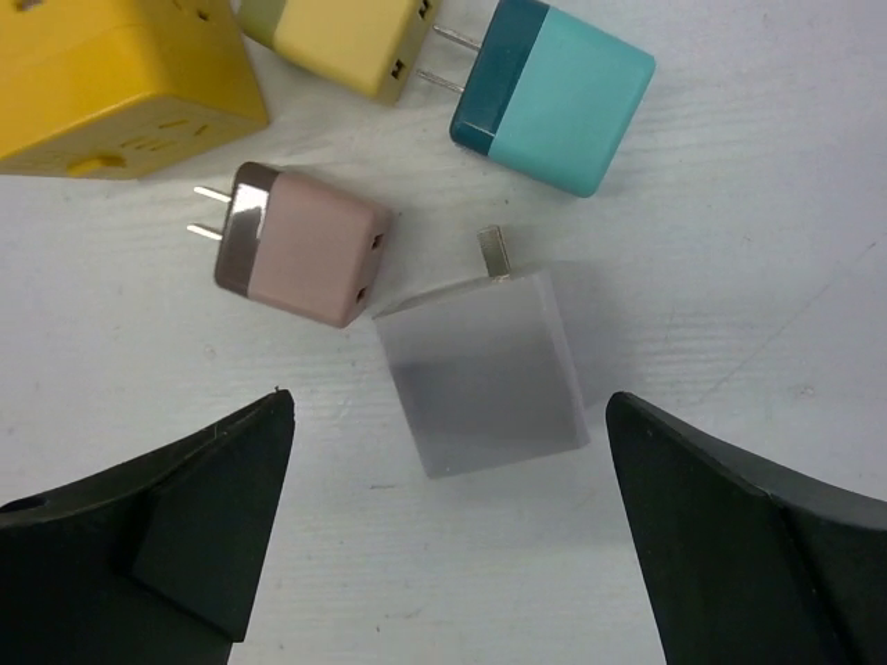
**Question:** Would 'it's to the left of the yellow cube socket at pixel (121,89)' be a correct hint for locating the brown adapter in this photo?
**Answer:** no

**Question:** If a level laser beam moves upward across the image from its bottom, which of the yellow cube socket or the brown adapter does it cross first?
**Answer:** the brown adapter

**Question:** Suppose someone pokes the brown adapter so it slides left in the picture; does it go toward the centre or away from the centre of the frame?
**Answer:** away from the centre

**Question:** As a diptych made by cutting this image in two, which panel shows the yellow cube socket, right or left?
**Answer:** left

